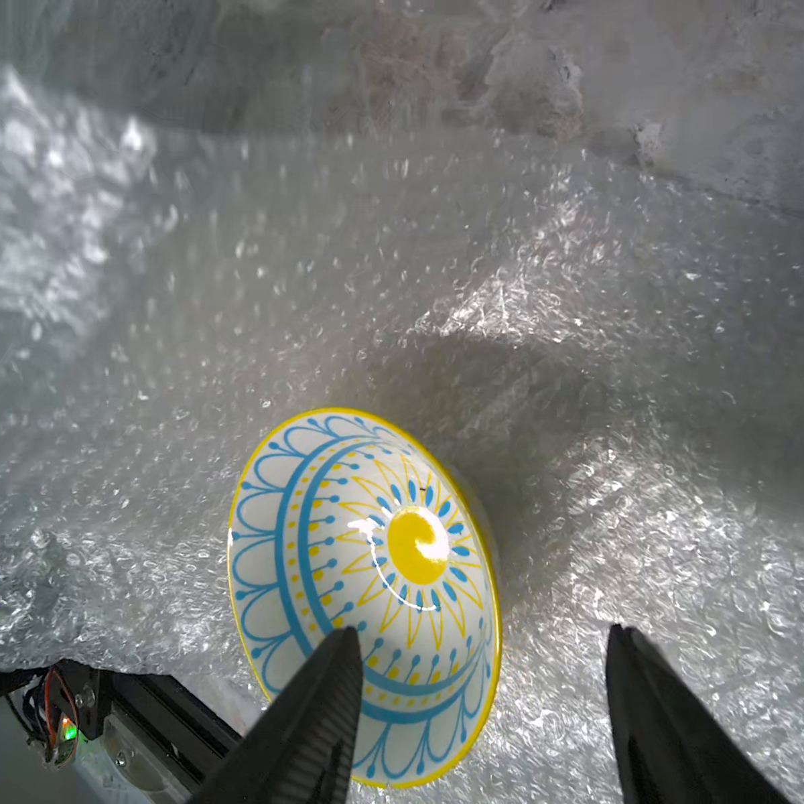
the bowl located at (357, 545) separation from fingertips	101 mm
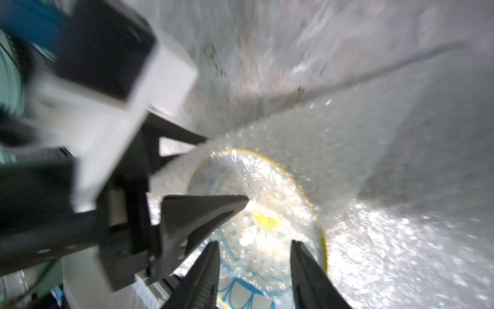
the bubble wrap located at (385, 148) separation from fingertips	114 mm
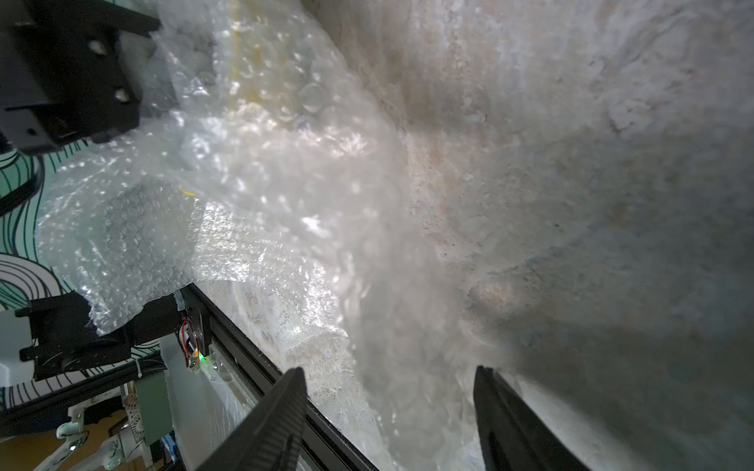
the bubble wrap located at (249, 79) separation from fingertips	115 mm
